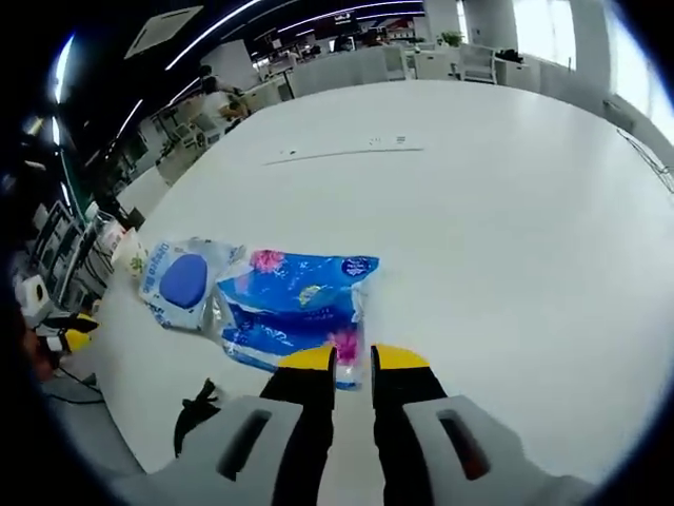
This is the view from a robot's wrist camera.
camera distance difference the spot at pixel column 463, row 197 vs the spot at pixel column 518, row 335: 96mm.
